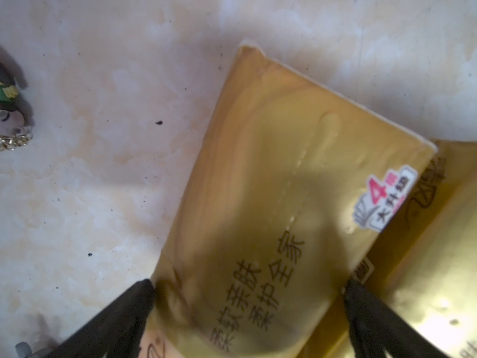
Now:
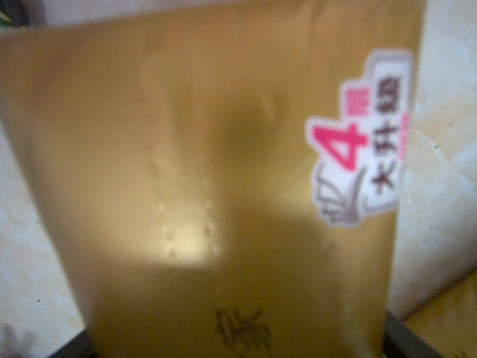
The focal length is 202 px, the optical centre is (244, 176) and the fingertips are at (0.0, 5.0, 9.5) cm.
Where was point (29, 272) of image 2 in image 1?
[46, 264]
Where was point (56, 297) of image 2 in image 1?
[69, 282]
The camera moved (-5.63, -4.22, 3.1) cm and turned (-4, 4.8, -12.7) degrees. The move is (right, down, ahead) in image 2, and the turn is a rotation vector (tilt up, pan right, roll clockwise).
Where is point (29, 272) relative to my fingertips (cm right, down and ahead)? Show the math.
In image 1: (46, 264)
Lens distortion: small
With the camera's turn undone = (46, 264) rotated by (4, -4.8, 12.7) degrees = (0, 205)
Shift in y = 205 - 272 = -67 px
Pixels from centre = 205 - 176 = 29 px
Depth = (focal length * move down - pixels from centre * move ahead) / shift = (202 * (-4.22) - 29 * 3.1) / (-67) = (-852.44 - 89.9) / (-67) = -942.34 / (-67) = 14.1 cm
Right of the camera ≈ -15.1 cm
Down from the camera ≈ 6.3 cm
Offset = (right, down, depth) - fingertips = (-15.1, 6.3, 14.1) - (0.0, 5.0, 9.5) = (-15.1, 1.3, 4.6) cm
Would the fingertips close on that exact spot? no
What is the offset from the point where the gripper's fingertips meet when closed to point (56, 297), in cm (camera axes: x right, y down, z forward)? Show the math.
In image 1: (69, 282)
Lens distortion: small
With the camera's turn undone = (69, 282) rotated by (4, -4.8, 12.7) degrees = (23, 228)
Shift in y = 228 - 297 = -69 px
Pixels from centre = 228 - 176 = 52 px
Depth = (focal length * move down - pixels from centre * move ahead) / shift = (202 * (-4.22) - 52 * 3.1) / (-69) = (-852.44 - 161.2) / (-69) = -1013.64 / (-69) = 14.7 cm
Right of the camera ≈ -13.8 cm
Down from the camera ≈ 8.3 cm
Offset = (right, down, depth) - fingertips = (-13.8, 8.3, 14.7) - (0.0, 5.0, 9.5) = (-13.8, 3.3, 5.2) cm
Would the fingertips close on that exact spot? no
